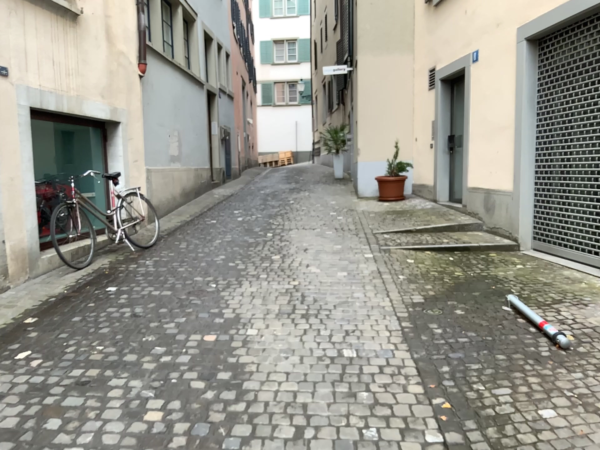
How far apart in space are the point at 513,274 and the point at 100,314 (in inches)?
146

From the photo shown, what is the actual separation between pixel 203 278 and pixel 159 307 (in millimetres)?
784

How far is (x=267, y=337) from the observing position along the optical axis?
11.1 ft

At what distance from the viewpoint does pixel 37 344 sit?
3334 millimetres

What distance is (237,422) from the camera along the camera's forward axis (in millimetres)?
2443

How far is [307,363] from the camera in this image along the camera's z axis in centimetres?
302

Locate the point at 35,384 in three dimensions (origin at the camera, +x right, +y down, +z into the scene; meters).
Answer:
(-1.46, 0.89, 2.81)

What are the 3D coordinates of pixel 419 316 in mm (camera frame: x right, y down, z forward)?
(924, 676, 3719)

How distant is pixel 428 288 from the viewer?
4406mm

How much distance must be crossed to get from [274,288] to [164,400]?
6.25 feet

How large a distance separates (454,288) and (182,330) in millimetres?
2359

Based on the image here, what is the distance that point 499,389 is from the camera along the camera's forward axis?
2635mm

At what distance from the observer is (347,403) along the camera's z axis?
2.59 meters

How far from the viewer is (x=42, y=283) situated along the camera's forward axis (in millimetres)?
4711

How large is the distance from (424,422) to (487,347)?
95cm

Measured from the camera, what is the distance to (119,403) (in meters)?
2.59

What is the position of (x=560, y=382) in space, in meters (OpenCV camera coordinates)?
(1.41, 0.83, 2.66)
